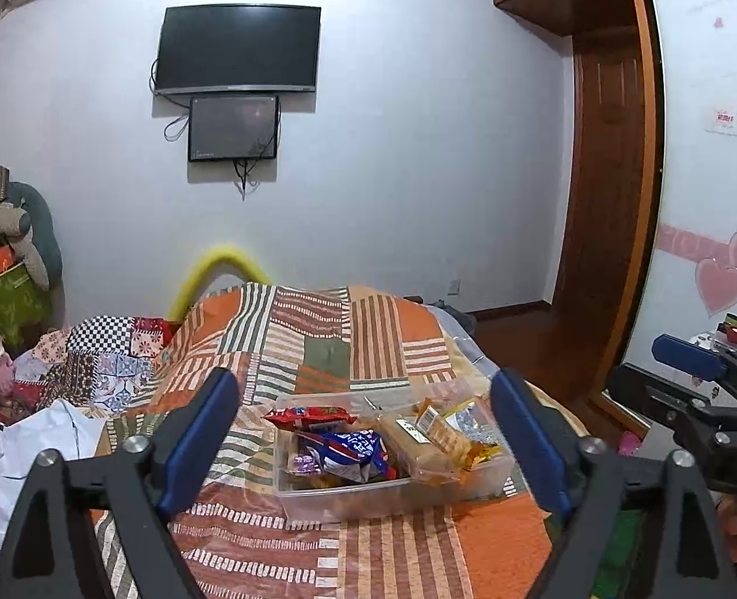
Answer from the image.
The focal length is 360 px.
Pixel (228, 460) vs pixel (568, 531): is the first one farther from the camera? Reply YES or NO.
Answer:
YES
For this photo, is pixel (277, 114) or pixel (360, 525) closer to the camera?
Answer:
pixel (360, 525)
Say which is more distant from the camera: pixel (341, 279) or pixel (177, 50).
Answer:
pixel (341, 279)
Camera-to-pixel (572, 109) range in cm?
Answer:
about 188.5 centimeters
